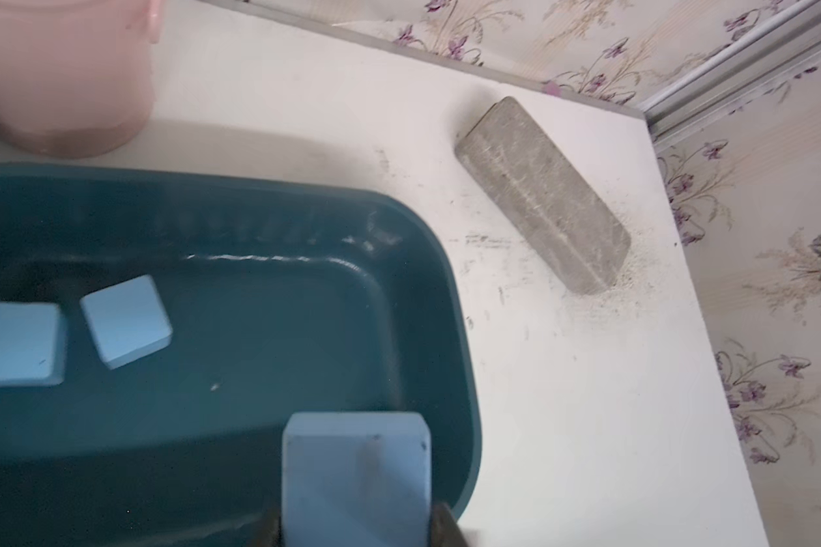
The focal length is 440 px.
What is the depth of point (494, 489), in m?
0.293
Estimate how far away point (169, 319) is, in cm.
23.5
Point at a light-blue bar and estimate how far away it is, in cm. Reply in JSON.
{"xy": [352, 467], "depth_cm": 8.0}
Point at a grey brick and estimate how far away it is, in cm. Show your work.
Location: (542, 194)
Edge pixels: (479, 120), (616, 281)
Span in pixels = √((616 - 479)² + (281 - 120)²) = 211 px
Real span ≈ 16.3 cm
Depth = focal length · real span / span in pixels = 440 · 16.3 / 211 = 34.0 cm
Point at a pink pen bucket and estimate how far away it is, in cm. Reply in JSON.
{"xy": [44, 42], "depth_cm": 17.3}
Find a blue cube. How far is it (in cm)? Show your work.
Location: (10, 344)
Edge pixels: (11, 385), (13, 303)
Span in pixels = √((13 - 11)² + (385 - 303)²) = 82 px
Real span ≈ 3.2 cm
Depth = focal length · real span / span in pixels = 440 · 3.2 / 82 = 17.2 cm
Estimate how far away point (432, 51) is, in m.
0.411
